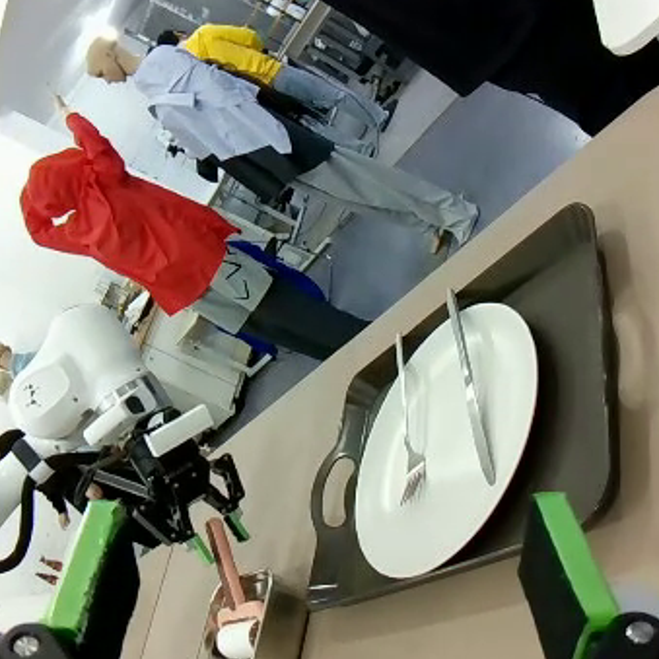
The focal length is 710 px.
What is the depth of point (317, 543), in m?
0.745
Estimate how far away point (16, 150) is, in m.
4.256
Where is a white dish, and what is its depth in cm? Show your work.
Position in the image: (413, 537)
Opposite edges: (381, 573), (512, 310)
Size in the image = √((512 − 381)² + (573 − 310)²) = 294 px
Physical size ≈ 25.3 cm
Distance from the camera = focal length × physical size ÷ size in the image = 710 × 25.3 ÷ 294 = 61.1 cm
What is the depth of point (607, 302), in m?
0.511
